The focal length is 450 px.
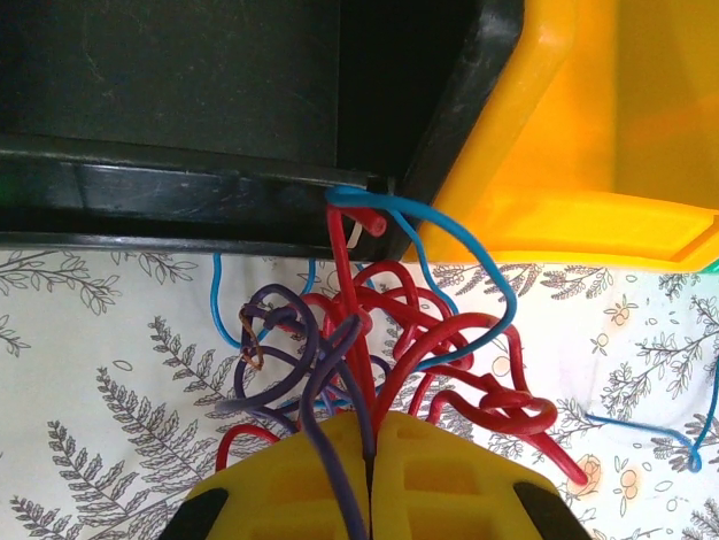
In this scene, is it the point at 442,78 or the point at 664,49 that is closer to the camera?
the point at 442,78

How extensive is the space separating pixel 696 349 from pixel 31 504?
0.867 ft

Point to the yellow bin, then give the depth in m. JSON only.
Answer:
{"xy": [610, 123], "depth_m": 0.184}

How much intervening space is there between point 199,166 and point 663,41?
18.5 cm

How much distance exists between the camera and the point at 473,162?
0.10 m

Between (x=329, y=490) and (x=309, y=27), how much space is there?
0.434ft

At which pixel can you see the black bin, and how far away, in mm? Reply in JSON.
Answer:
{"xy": [163, 110], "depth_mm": 127}

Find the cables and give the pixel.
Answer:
(415, 360)

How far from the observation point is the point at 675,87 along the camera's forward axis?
167mm

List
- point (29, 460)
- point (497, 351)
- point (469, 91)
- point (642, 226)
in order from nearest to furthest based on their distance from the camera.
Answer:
1. point (469, 91)
2. point (29, 460)
3. point (642, 226)
4. point (497, 351)

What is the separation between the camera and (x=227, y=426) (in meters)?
0.14

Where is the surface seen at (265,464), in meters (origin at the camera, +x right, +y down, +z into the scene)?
(-0.015, 0.031, 0.071)

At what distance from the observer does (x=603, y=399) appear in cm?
18.9

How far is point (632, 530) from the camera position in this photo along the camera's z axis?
19.5cm

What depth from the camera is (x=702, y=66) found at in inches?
6.25

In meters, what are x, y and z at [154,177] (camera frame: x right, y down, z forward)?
(-0.041, -0.018, 0.089)

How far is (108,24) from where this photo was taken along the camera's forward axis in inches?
4.82

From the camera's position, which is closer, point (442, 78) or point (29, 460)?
point (442, 78)

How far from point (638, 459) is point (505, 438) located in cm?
7.4

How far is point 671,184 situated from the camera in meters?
0.17
